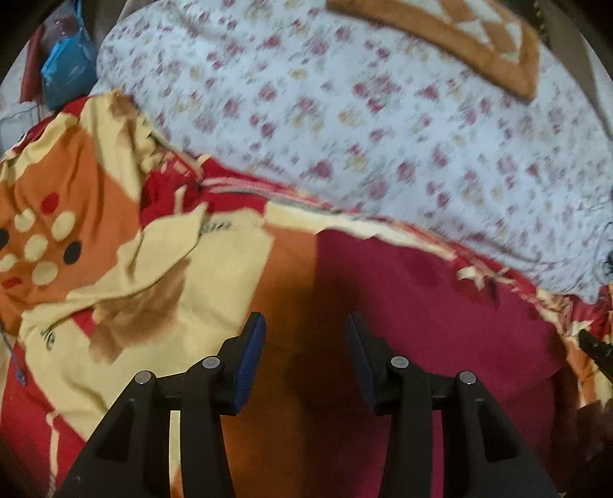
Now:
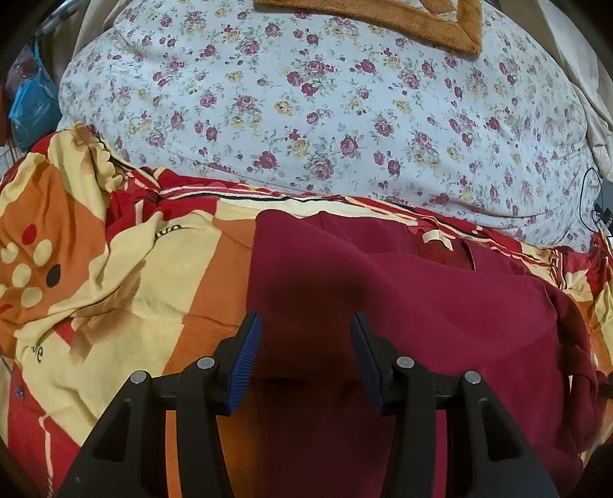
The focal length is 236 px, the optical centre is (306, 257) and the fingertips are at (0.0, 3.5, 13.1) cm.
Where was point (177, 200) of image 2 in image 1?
[222, 194]
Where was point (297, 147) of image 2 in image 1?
[356, 162]
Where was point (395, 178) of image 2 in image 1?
[441, 210]
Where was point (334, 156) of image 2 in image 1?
[390, 178]
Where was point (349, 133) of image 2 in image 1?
[408, 158]
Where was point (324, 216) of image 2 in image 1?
[377, 241]
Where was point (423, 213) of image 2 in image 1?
[460, 249]
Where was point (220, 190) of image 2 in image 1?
[268, 191]
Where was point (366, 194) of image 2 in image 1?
[411, 221]
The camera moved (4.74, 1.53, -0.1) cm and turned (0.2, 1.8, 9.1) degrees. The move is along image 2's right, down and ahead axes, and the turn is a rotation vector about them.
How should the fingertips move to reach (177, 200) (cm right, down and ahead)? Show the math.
In image 1: (222, 194)
Lens distortion: too large to triangulate
Estimated depth ~ 28.3 cm
Right of the camera ~ -17.7 cm
Down from the camera ~ -7.8 cm
Offset = (right, down, depth) - fingertips = (-17.7, -7.8, 28.3) - (0.0, 3.5, 13.1) = (-17.7, -11.3, 15.2) cm
Between the fingers? no
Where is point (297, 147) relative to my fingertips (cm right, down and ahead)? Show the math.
In image 1: (356, 162)
Lens distortion: too large to triangulate
Estimated depth ~ 29.0 cm
Right of the camera ~ -1.2 cm
Down from the camera ~ -14.6 cm
Offset = (right, down, depth) - fingertips = (-1.2, -14.6, 29.0) - (0.0, 3.5, 13.1) = (-1.2, -18.1, 15.9) cm
Between the fingers? no
